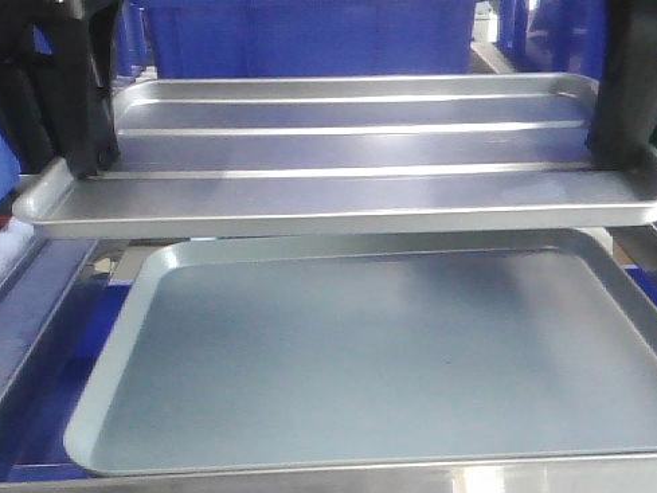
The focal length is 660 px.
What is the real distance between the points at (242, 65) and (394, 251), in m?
0.32
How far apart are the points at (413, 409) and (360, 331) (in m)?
0.09
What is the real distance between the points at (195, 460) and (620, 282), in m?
0.31
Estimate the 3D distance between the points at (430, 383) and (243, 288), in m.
0.17
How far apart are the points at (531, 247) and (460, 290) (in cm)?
9.0
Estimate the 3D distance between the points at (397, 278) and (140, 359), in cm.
19.4
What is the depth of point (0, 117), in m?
0.26
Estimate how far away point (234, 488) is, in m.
0.31
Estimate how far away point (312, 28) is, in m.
0.69
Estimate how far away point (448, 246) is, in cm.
52.6
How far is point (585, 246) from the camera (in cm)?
51.2
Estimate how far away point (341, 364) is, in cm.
40.5
